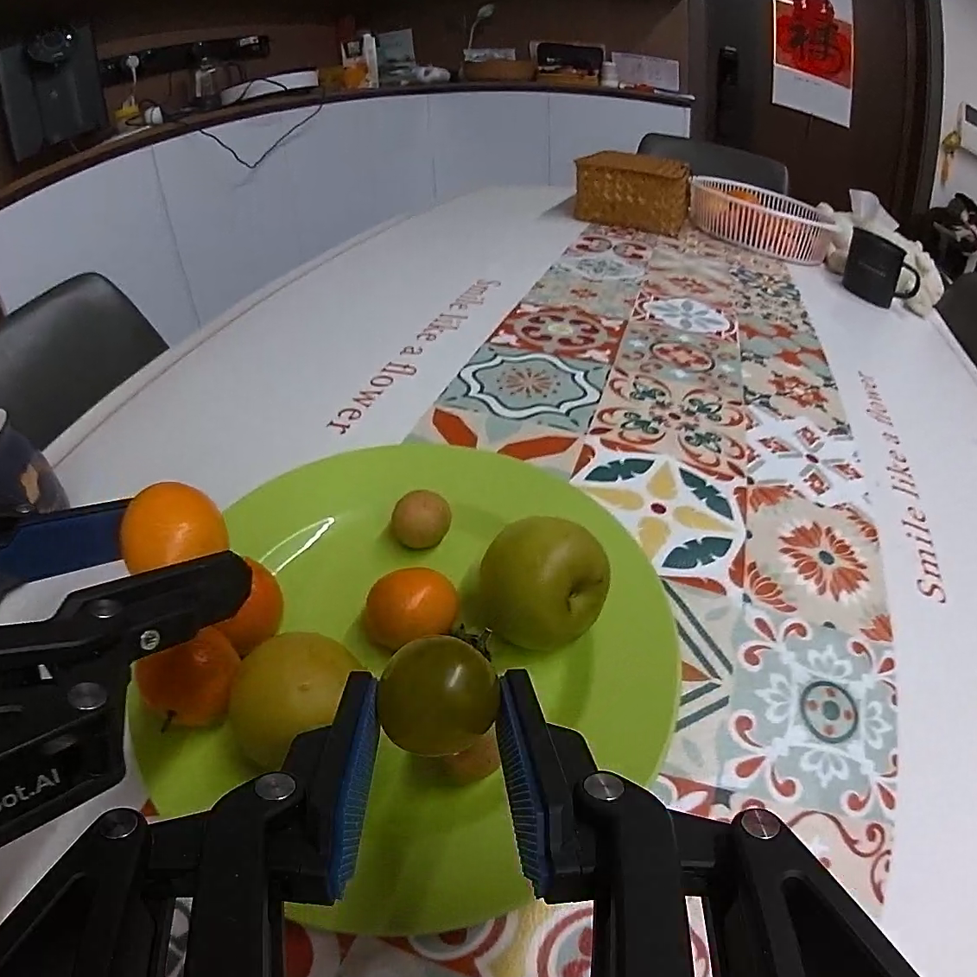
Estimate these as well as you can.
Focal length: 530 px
(1) If I put my fingers on the right side of the large orange at (174, 527), from the camera's view, are they between the large orange at (174, 527) and the green apple at (546, 583)?
(A) yes
(B) no
Solution: (A) yes
(2) Suppose an object were set at the exact midpoint of the large orange at (174, 527) and the small mandarin at (410, 606). Would it show up right of the large orange at (174, 527) in the image?
(A) no
(B) yes
Solution: (B) yes
(3) Consider two claims. First: the green tomato at (438, 700) is farther from the lens than the small mandarin at (410, 606). Second: the small mandarin at (410, 606) is farther from the lens than the green tomato at (438, 700). Which one is wrong, the second claim or the first claim?
(A) the first claim
(B) the second claim
Solution: (A) the first claim
(4) Suppose a robot must pull the yellowish fruit at (295, 700), not push it, so it lines up with the image centre. Which side of the yellowish fruit at (295, 700) should the gripper hold, left or right?
(A) left
(B) right
Solution: (B) right
(5) Tracing a straight line with your finger from the yellowish fruit at (295, 700) toward the green apple at (546, 583), do you move right or left?
(A) left
(B) right
Solution: (B) right
